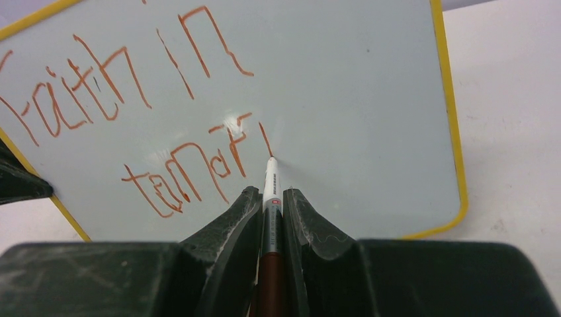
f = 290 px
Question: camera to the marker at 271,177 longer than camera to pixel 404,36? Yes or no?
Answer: No.

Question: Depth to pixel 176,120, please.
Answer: Around 22.7 cm.

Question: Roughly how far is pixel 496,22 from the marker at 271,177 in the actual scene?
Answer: Around 46.4 cm.

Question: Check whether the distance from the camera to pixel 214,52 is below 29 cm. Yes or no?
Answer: Yes.

